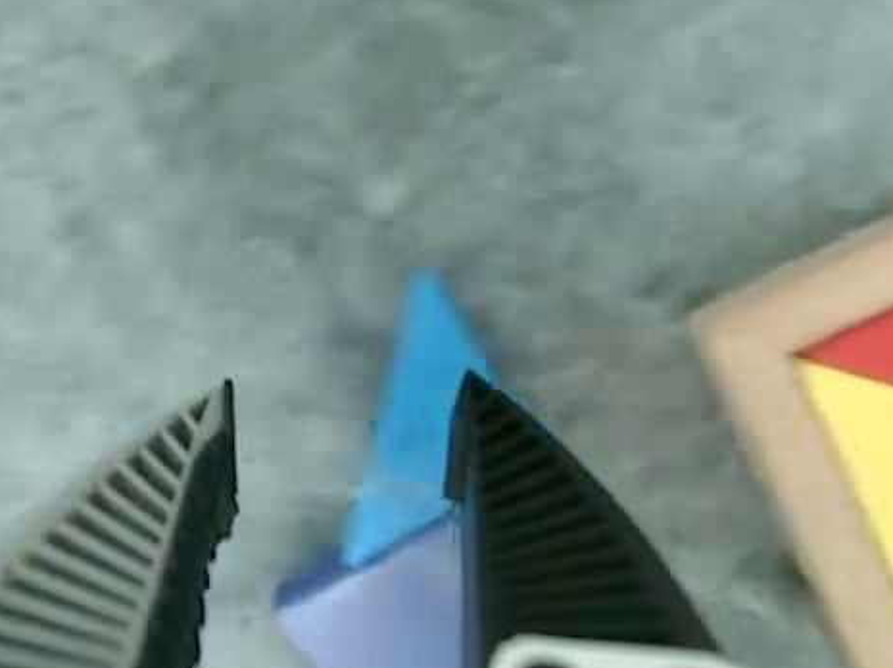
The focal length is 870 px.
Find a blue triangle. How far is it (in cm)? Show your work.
Pixel: (398, 503)
Edge pixels: (394, 544), (457, 311)
Size in the image = √((457 - 394)² + (544 - 311)²) = 241 px
Real size ≈ 4.0 cm
Distance = focal length × real size / size in the image = 870 × 4.0 / 241 = 14.4 cm
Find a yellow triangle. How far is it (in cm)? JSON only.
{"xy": [890, 430], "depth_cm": 13.2}
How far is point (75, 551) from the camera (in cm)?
9.3
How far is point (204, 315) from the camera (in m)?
0.144
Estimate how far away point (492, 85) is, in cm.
13.2
